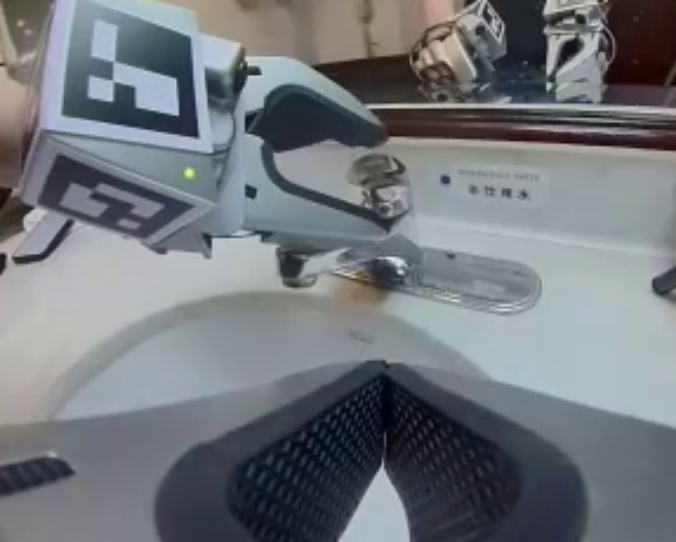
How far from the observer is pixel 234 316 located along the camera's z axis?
347mm

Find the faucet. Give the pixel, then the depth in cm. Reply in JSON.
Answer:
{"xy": [382, 192], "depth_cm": 27.6}

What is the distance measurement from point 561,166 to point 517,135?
0.167ft

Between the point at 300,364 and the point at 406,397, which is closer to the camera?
the point at 406,397

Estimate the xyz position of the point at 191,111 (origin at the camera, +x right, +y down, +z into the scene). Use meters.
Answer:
(-0.058, -0.058, 0.124)

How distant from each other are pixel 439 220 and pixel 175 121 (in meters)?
0.323

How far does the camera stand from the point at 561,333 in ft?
0.783

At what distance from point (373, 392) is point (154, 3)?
16.8 cm

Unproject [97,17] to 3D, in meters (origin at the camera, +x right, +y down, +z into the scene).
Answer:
(-0.090, -0.083, 0.096)

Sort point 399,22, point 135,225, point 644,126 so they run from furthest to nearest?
point 399,22 → point 644,126 → point 135,225

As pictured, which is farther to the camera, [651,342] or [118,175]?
[651,342]

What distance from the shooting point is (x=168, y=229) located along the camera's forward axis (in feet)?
0.489

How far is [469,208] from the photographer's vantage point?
359 millimetres

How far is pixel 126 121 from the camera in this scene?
0.104 meters

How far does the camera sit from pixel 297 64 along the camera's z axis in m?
0.198

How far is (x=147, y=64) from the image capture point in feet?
0.363

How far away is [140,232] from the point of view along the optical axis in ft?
0.496

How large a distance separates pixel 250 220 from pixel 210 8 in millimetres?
1662
